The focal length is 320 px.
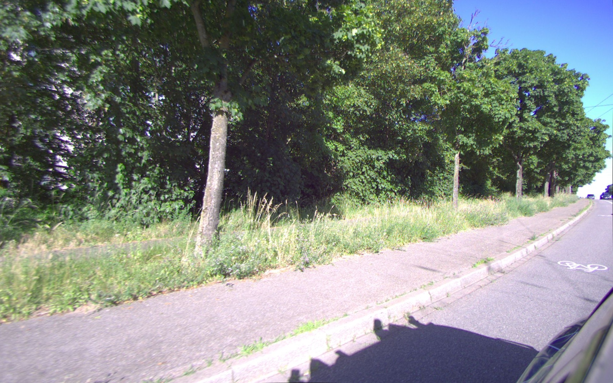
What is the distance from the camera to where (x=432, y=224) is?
8.89 metres

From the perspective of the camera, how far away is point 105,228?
22.1ft

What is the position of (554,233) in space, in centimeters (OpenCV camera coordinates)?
(810, 142, 1017)

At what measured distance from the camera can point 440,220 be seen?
34.0 feet

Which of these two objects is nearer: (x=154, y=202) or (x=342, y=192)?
(x=154, y=202)

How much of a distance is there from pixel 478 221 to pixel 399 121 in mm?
6654

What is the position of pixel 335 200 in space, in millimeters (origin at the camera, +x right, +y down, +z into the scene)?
(1513, 562, 14516)

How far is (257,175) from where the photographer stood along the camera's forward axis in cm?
1152

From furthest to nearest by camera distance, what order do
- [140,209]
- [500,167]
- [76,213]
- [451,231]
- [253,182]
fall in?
[500,167]
[253,182]
[451,231]
[76,213]
[140,209]

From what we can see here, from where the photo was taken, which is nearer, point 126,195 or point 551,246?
point 126,195

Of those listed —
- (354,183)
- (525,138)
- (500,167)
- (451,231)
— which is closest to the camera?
(451,231)

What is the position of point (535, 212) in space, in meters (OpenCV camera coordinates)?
(12.47, 1.25, 16.97)

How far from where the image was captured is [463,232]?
9.79 meters

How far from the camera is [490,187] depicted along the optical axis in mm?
31820

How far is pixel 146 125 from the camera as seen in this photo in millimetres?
9542

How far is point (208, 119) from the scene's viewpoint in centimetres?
1622

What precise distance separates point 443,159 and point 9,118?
2898 centimetres

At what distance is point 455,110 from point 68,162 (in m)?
19.2

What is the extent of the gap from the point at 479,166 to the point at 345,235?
24.1m

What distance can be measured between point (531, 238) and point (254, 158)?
8.97 metres

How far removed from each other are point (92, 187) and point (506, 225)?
1337cm

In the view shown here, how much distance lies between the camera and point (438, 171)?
22450 mm
